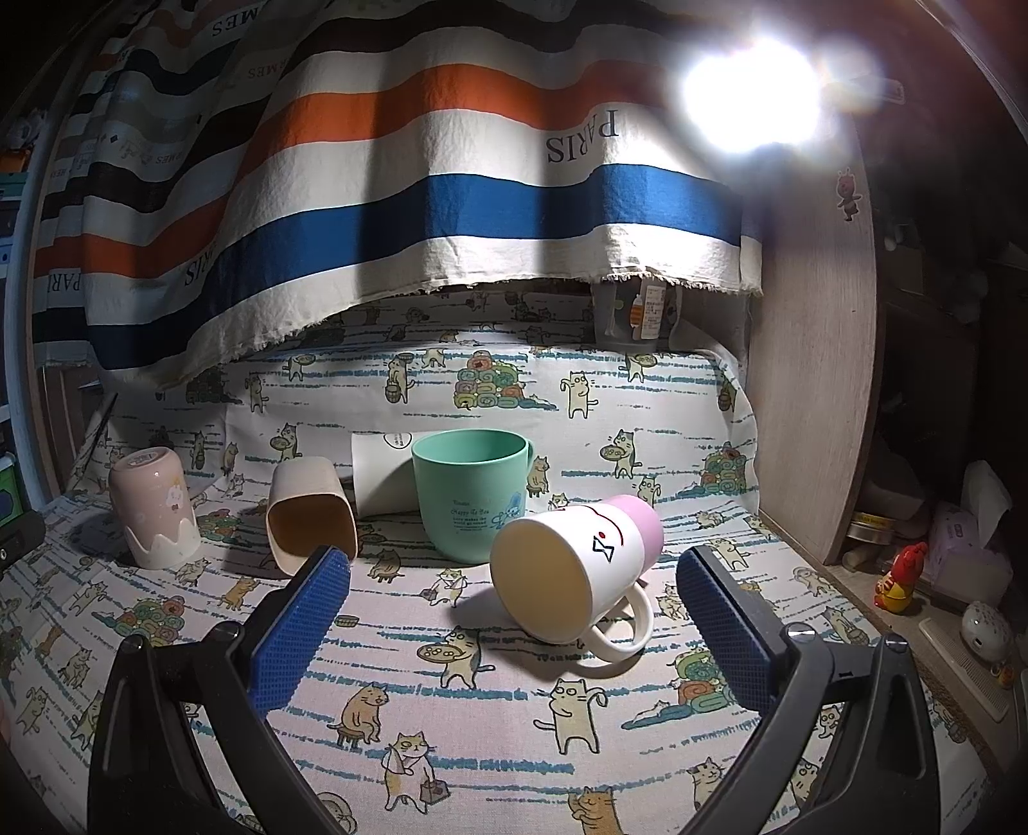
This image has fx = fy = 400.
[request] Teleop here, how wide is the green cup seen at (469, 474) so I can set the jaws (cm)?
[reply] Close to 8.0 cm.
[request] What's the distance from my viewpoint to the white cup seen at (562, 566) (cm)?
[reply] That's 19.9 cm.
[request] What distance is the beige square cup seen at (308, 509) from the camera at (cm)?
[reply] Somewhere near 31.7 cm.
